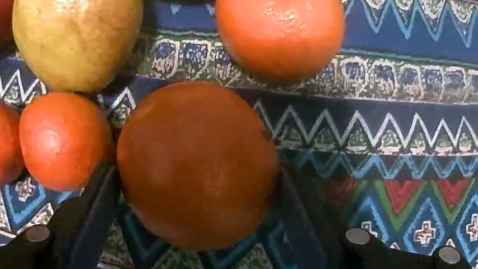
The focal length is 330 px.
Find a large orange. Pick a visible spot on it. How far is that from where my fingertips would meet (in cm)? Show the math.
Where the fingertips would meet: pixel (200, 178), depth ≈ 12.9 cm
Large orange: pixel (195, 165), depth ≈ 10.1 cm
Forward = object depth − fingertip depth = 10.1 − 12.9 = -2.8 cm
Right of the fingertips ≈ -0.2 cm
Down from the fingertips ≈ -1.2 cm
Distance = √(forward² + right² + down²) = √((-2.8)² + (-0.2)² + (-1.2)²) = 3.1 cm
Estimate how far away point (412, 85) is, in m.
0.162
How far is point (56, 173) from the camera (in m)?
0.127
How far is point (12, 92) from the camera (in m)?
0.179
